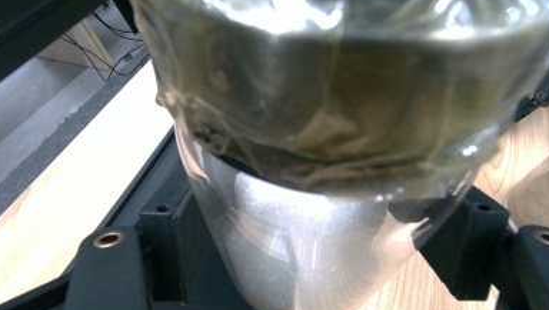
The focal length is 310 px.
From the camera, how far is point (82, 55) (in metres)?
1.560

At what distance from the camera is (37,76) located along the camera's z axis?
5.083ft

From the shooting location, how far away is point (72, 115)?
132.9 centimetres

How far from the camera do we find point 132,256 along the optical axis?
0.203 feet

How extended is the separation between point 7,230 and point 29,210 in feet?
0.079

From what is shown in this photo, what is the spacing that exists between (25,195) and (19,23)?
227 mm

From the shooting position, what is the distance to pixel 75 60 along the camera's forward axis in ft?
5.204

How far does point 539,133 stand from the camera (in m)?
0.309

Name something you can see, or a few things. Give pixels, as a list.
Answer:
- jar [308, 129]

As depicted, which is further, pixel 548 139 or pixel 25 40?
pixel 548 139

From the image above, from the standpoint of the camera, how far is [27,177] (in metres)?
1.123

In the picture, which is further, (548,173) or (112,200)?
(112,200)

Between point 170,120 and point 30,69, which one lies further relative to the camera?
point 30,69

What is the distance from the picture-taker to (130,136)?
14.44 inches

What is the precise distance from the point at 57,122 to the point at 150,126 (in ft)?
3.972

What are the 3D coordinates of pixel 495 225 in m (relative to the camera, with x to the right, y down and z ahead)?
(0.053, 0.017, 0.073)

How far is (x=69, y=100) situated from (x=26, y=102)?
0.714 ft

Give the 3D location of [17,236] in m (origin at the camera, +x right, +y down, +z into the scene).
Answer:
(-0.247, 0.078, 0.295)
